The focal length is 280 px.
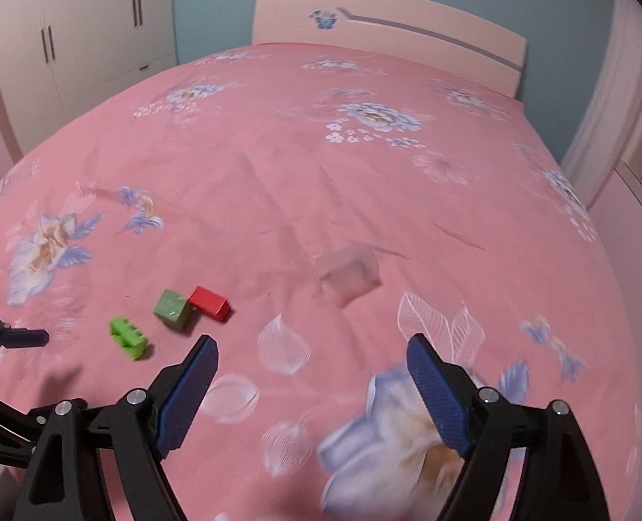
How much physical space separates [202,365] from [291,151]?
0.462 m

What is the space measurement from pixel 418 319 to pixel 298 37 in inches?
77.30

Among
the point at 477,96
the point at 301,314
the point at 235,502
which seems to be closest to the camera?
the point at 235,502

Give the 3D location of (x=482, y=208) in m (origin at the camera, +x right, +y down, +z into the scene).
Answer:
(0.284, -0.092, 0.432)

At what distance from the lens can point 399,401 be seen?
0.225m

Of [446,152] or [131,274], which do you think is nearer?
[131,274]

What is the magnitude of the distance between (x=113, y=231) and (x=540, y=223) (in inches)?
29.34

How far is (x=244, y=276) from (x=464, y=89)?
1.452m

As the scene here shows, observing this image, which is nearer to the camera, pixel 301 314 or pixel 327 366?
pixel 327 366

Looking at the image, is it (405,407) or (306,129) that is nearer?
(405,407)

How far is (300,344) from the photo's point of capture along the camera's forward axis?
0.260 m

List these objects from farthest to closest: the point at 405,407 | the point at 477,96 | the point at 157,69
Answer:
the point at 157,69 > the point at 477,96 > the point at 405,407

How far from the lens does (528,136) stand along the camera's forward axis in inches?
32.60

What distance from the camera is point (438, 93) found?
0.943 metres

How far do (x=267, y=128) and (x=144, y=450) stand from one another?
1.982ft

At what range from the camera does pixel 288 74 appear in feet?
2.925

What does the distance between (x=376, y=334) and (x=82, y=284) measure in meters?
0.366

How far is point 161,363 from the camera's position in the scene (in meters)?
0.233

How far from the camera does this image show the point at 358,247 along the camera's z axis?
0.345m

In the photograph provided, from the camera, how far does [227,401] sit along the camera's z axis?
216mm

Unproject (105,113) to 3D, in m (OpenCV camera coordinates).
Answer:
(-0.737, -0.518, 0.659)

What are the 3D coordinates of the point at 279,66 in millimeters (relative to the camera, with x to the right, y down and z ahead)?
(-168, -837, 997)

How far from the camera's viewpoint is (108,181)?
0.398 metres
